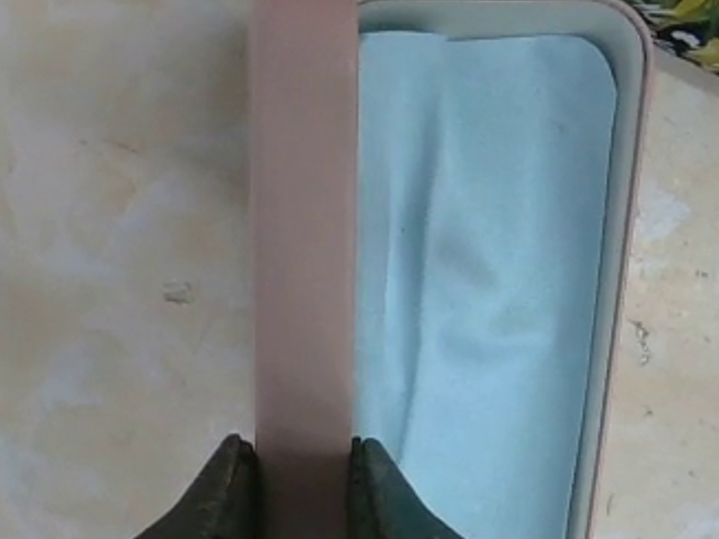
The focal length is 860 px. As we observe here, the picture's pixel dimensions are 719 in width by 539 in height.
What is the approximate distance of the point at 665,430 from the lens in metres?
0.222

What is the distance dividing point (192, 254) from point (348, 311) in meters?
0.090

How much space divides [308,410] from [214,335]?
88 millimetres

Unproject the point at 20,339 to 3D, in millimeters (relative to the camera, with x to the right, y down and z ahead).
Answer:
(-86, 18, 212)

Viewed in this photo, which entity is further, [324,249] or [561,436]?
[561,436]

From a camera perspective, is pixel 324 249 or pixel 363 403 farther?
pixel 363 403

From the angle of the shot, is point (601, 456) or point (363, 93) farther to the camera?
point (601, 456)

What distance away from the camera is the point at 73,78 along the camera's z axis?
0.648ft

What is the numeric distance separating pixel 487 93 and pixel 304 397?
9.6cm

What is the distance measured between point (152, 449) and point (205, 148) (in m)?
0.080

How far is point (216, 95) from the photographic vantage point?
199 mm

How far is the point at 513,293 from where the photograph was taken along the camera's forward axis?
20.7 centimetres

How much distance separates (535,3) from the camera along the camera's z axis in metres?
0.186

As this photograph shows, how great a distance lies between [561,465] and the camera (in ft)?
0.724

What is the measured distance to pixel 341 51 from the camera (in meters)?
0.120

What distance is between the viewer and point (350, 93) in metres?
0.121

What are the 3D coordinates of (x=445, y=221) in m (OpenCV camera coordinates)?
(0.019, -0.011, 0.199)

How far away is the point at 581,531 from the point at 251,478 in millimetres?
129

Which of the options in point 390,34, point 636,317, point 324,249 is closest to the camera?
point 324,249

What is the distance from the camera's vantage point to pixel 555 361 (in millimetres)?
213

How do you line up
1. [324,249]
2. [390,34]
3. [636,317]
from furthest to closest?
[636,317], [390,34], [324,249]

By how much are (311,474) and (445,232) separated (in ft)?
0.271

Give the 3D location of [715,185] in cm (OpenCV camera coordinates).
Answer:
(8.2, -1.9, 20.7)
